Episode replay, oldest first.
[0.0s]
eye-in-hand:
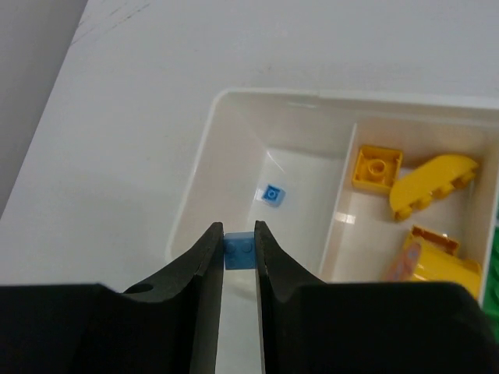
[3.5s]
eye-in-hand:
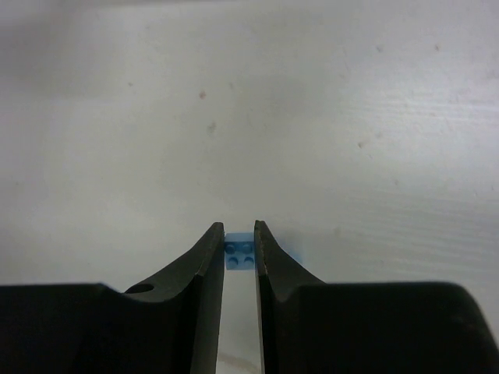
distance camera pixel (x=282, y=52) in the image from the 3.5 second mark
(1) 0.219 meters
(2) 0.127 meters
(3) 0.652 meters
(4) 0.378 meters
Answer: 1
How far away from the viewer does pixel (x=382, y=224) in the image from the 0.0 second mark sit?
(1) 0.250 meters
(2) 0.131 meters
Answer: 1
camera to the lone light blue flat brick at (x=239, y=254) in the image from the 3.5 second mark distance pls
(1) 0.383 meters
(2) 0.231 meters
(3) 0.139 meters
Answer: 3
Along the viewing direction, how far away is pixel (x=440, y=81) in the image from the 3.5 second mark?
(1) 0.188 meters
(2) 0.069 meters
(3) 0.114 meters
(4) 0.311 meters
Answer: 1
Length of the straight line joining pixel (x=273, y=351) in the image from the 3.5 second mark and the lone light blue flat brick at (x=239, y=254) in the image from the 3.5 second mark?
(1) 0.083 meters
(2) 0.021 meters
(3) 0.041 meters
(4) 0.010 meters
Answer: 1
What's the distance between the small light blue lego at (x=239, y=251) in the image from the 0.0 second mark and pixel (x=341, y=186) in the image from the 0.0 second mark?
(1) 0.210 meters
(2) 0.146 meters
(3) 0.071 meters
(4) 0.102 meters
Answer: 4
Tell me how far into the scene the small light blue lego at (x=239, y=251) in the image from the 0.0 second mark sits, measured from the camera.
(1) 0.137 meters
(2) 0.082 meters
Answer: 1
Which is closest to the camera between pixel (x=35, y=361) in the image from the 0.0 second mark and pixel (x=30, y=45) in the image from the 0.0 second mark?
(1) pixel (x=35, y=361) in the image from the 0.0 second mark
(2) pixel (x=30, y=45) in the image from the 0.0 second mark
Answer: 1
